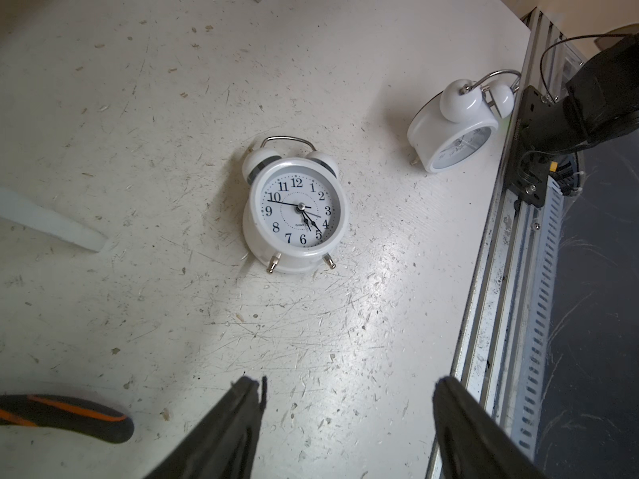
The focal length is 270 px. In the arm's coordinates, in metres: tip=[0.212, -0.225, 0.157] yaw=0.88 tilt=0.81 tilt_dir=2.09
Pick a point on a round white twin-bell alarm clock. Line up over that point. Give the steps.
Round white twin-bell alarm clock: pixel (298, 212)
Where the gripper would land: (288, 349)
Gap right in the image ~ -0.004 m
Gap up in the image ~ 0.102 m
Image right, in the arm's axes = (cos(yaw), sin(yaw)) = (cos(0.88), sin(0.88)) = (0.637, 0.771)
Image up, in the arm's axes = (-sin(yaw), cos(yaw)) = (-0.771, 0.637)
Move = gap right * image right + gap up * image up = -0.004 * (0.637, 0.771) + 0.102 * (-0.771, 0.637) = (-0.081, 0.062) m
Goal = tip + move = (0.212, -0.225) + (-0.081, 0.062) = (0.131, -0.163) m
Distance to move = sqrt((-0.081)**2 + 0.062**2) = 0.102 m
Already lined up (within 0.02 m)? 0.102 >= 0.02, so no
